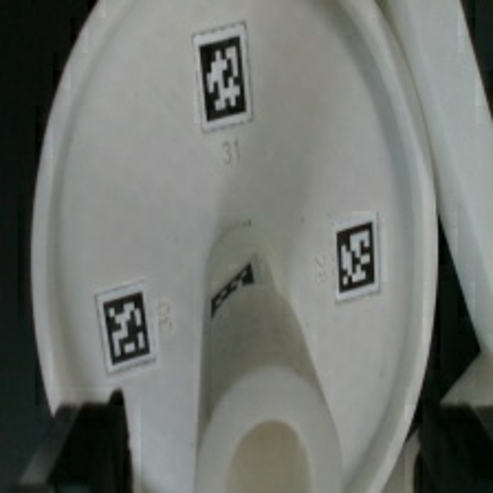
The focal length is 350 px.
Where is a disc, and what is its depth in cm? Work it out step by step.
Position in the image: (287, 155)
Endpoints: (31, 246), (436, 246)
Size in pixels = 436 - 31 = 405 px
Actual size ~ 19.5 cm
Distance from the camera = focal length * actual size / size in pixels = 350 * 19.5 / 405 = 16.9 cm
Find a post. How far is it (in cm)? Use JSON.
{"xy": [265, 419], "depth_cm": 9.2}
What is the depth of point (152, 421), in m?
0.190
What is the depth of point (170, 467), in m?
0.196
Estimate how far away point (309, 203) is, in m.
0.180
